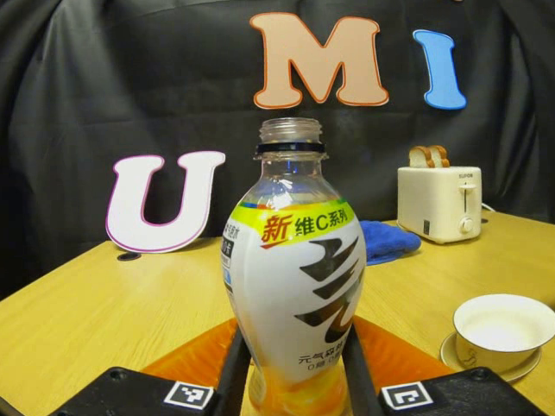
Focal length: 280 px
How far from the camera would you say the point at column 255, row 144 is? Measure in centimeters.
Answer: Somewhere near 66.0 centimeters.
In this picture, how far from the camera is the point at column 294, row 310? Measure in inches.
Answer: The camera is 3.6 inches from the point at column 294, row 310.
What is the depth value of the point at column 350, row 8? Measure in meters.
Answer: 0.594 meters, roughly.
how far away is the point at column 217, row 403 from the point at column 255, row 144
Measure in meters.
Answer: Close to 0.644 meters.
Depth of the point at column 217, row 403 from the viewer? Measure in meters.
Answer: It's 0.067 meters away.
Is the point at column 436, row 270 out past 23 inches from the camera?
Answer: No
